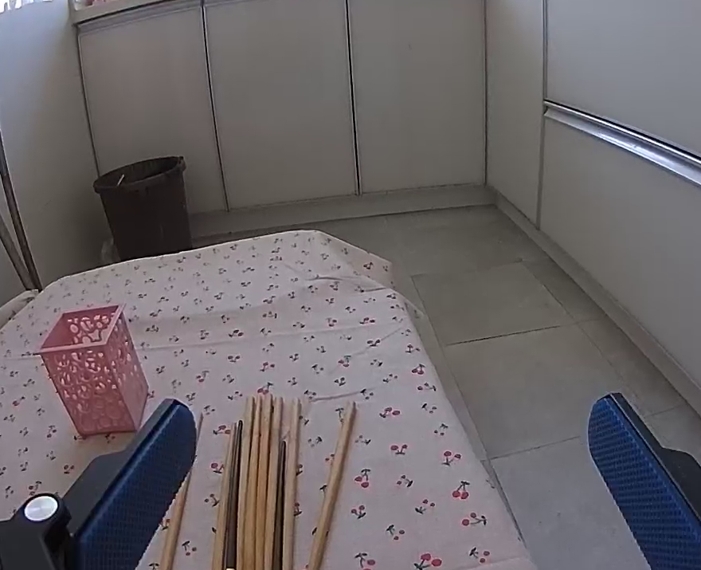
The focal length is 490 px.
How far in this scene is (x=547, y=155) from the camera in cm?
104.7

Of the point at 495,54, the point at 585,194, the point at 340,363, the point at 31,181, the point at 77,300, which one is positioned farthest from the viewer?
the point at 495,54

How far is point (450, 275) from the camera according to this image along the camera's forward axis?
1184 mm

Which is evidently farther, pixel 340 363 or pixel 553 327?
pixel 553 327

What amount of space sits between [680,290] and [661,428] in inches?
8.99

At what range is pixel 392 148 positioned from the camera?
4.677 feet

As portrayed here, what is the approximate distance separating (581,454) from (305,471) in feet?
1.583

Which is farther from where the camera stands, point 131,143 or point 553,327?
point 131,143

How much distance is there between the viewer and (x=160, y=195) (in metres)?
1.157

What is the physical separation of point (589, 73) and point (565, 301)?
50.1 cm

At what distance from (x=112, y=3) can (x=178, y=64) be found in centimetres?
28.9

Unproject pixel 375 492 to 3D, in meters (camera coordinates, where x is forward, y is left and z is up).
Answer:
(0.351, -0.017, -0.158)

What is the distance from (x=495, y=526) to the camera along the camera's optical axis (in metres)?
0.306

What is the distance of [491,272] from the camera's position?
1.173m

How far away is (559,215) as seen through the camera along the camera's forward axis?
3.419 ft

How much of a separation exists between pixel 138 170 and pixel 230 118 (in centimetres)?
30.7

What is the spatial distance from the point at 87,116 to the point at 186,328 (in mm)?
1073

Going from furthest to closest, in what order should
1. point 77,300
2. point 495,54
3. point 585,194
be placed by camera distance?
point 495,54, point 585,194, point 77,300

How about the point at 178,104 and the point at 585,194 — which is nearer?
the point at 585,194

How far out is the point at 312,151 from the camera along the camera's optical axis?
4.608ft

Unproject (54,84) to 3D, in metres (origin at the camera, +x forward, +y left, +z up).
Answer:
(1.065, 0.807, 0.520)

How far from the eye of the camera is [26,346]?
0.566 meters

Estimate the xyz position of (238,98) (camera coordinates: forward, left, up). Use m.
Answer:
(1.305, 0.326, 0.525)
